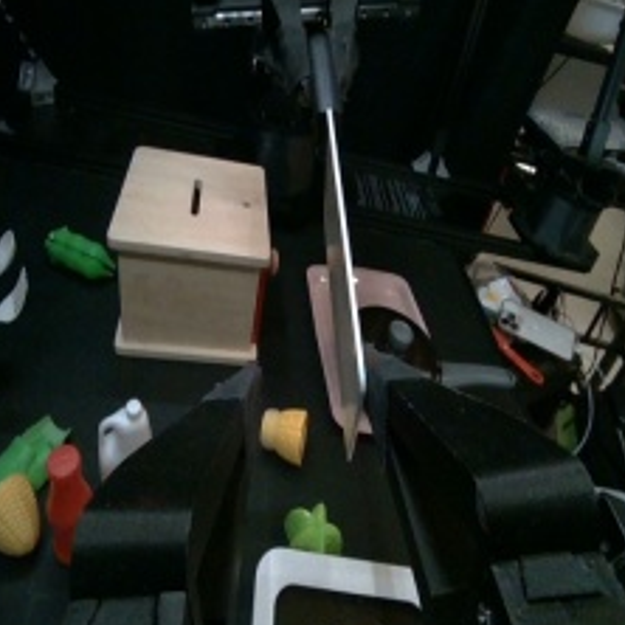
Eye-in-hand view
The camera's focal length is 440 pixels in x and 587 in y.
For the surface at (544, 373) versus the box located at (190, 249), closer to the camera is the box located at (190, 249).
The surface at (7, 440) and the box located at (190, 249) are 7 inches apart.
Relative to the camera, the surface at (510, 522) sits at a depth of 3 inches.
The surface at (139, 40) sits 27 inches from the camera.
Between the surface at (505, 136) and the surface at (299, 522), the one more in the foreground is the surface at (299, 522).
